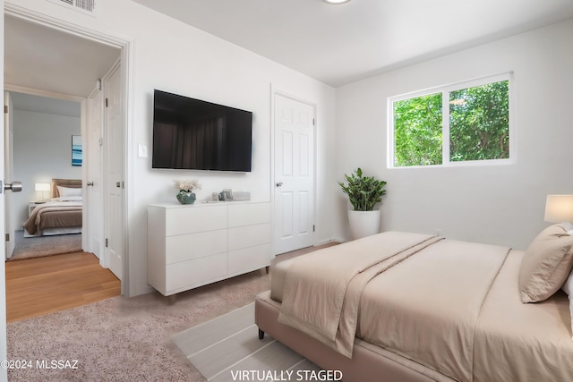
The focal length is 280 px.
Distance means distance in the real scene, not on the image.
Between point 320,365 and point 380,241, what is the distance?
3.20 ft

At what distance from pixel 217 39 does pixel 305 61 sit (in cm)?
114

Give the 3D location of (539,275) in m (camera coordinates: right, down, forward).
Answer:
(1.02, 0.34, 1.11)

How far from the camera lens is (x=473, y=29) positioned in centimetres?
276

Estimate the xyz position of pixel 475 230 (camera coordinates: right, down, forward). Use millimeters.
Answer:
(2173, 452, 3156)

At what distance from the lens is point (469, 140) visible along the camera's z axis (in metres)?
3.30

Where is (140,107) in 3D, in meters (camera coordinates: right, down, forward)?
(-1.29, -0.74, 2.43)

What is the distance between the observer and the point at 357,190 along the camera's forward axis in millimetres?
3910

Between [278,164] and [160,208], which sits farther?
[278,164]

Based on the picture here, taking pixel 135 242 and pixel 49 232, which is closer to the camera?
pixel 135 242

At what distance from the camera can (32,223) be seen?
464 centimetres

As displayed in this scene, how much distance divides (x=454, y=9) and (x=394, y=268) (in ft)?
7.86

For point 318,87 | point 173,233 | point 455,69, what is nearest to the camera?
point 173,233

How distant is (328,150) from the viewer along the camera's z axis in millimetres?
4422

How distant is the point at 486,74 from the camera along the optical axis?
3.08 m

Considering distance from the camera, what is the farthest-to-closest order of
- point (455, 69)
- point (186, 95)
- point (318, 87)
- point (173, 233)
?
point (318, 87) → point (455, 69) → point (186, 95) → point (173, 233)

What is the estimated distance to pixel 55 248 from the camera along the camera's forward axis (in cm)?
397

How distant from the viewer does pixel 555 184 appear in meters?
2.70

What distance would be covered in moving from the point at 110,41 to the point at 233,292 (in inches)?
93.0

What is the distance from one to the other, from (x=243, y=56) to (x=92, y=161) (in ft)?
8.06

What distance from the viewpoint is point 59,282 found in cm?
270

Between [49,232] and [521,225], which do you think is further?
[49,232]

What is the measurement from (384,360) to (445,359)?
9.3 inches
